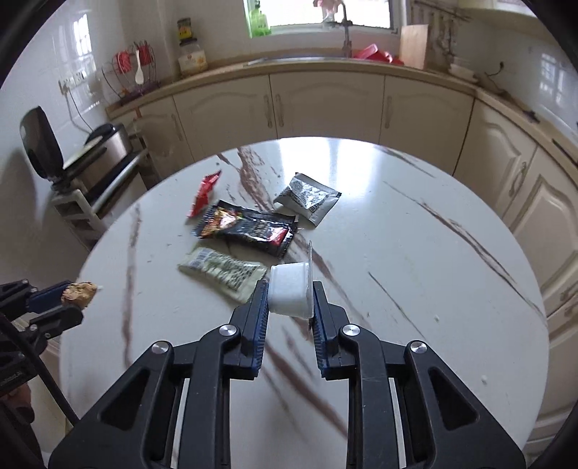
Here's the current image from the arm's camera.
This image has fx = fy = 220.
Input: Dragging both straight at the camera, does the silver sachet near column 307, row 197 reach it after the white plastic cup?
Output: Yes
Input: If the silver sachet near column 307, row 197 had been mistakenly moved to exactly where the red wrapper near column 203, row 193 is, which way would it need to go back in the image, right or left?
Output: Right
Input: Turn the image a quarter turn counterclockwise. Which of the red wrapper near column 203, row 193 or the white plastic cup would then be further right?
Output: The white plastic cup
Input: Pulling a string tight with the silver sachet near column 307, row 197 as the anchor and the red wrapper near column 203, row 193 as the far end, which way does it stretch in the image, right or left?
Output: Left
